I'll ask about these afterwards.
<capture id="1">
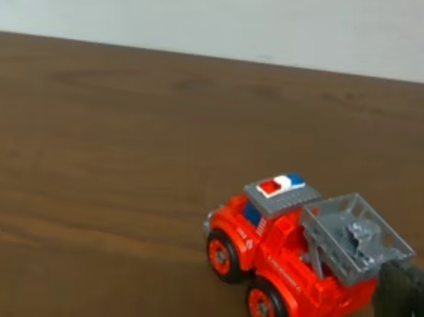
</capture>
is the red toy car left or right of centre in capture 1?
right

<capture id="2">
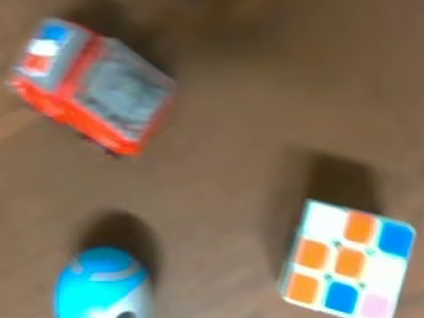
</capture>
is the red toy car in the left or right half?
left

